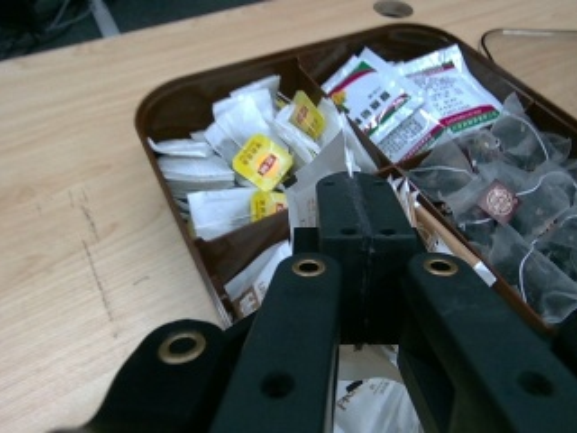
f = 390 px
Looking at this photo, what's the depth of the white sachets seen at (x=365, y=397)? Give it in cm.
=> Somewhere near 16.4 centimeters.
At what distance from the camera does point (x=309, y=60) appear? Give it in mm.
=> 298 millimeters from the camera.
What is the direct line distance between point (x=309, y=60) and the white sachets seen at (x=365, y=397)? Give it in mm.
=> I'd say 239 millimeters.
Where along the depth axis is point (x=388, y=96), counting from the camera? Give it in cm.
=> Approximately 27.5 centimeters.
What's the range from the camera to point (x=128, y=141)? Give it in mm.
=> Its depth is about 323 millimeters.
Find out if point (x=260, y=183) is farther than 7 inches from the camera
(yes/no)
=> Yes.
